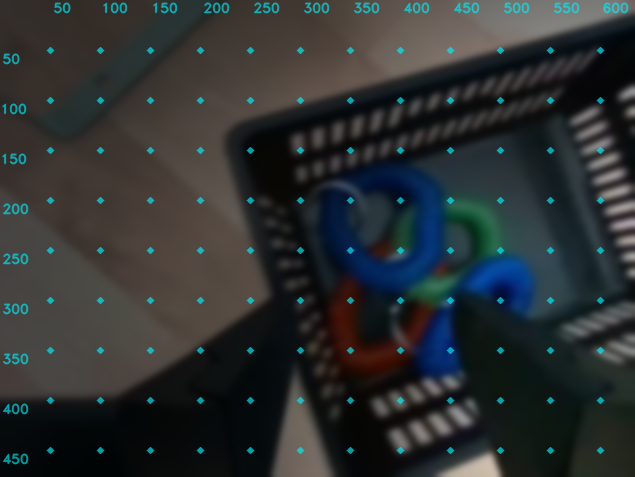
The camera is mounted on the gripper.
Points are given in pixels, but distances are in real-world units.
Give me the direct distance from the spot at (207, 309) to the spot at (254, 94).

around 9.2 cm

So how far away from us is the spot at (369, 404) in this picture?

around 15.6 cm

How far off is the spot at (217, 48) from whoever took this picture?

around 18.6 cm

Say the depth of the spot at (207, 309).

around 17.3 cm

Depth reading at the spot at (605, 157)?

around 17.2 cm

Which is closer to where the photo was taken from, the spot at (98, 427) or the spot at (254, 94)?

the spot at (98, 427)

